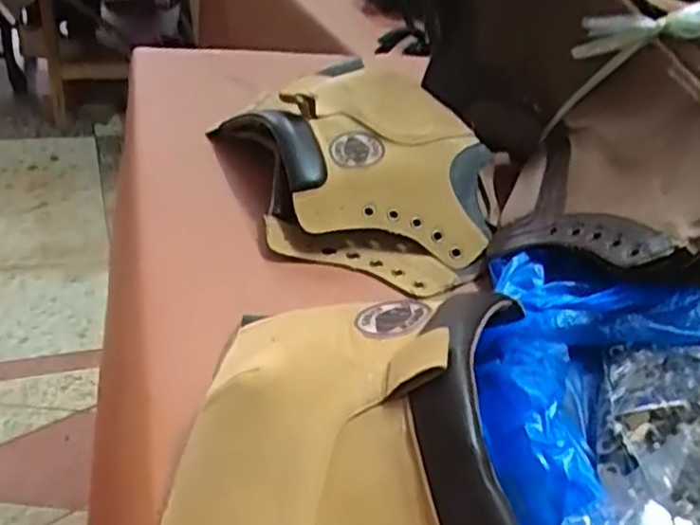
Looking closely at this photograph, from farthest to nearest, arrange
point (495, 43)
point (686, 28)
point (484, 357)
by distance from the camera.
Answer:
point (495, 43) → point (686, 28) → point (484, 357)

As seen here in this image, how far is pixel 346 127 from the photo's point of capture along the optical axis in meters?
0.544

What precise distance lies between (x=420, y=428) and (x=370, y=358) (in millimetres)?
48

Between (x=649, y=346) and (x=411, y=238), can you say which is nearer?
(x=649, y=346)

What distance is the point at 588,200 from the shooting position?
0.463 m

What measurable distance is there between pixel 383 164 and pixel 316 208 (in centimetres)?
6.3

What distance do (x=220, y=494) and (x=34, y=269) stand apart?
223.4 cm

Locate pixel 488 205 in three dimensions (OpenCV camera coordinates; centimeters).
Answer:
(10.1, -4.2, 52.5)

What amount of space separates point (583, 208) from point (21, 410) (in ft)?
4.685

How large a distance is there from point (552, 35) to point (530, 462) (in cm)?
38.9

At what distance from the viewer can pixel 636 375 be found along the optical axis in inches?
14.63

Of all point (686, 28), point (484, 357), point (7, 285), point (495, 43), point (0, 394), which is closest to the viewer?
point (484, 357)

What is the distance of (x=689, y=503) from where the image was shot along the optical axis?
0.323 meters

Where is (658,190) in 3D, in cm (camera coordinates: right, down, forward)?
(17.9, -4.1, 41.6)

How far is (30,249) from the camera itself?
2397mm

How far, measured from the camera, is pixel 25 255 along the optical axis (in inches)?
95.67

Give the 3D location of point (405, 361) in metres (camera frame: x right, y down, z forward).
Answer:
(0.023, 0.042, 0.301)

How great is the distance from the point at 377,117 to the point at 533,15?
0.148 m

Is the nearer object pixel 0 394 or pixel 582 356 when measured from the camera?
pixel 582 356

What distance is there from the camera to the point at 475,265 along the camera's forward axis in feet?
1.647

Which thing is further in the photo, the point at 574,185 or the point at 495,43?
the point at 495,43

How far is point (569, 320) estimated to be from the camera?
411 millimetres

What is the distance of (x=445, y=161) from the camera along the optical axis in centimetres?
53.2
